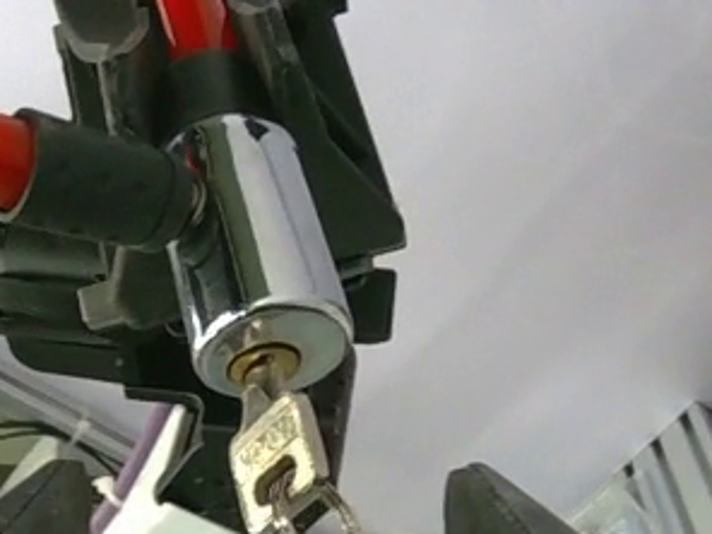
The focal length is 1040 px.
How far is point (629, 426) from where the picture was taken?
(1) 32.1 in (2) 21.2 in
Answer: 1
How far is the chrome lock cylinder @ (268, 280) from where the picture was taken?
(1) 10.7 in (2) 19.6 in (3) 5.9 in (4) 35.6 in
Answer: 3
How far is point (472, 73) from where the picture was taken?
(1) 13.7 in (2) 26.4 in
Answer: 2
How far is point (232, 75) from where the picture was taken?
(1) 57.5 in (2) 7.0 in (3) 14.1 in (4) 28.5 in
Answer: 2
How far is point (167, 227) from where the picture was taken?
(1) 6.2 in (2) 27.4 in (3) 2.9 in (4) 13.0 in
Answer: 1
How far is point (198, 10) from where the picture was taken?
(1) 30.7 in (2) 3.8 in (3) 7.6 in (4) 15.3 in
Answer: 3
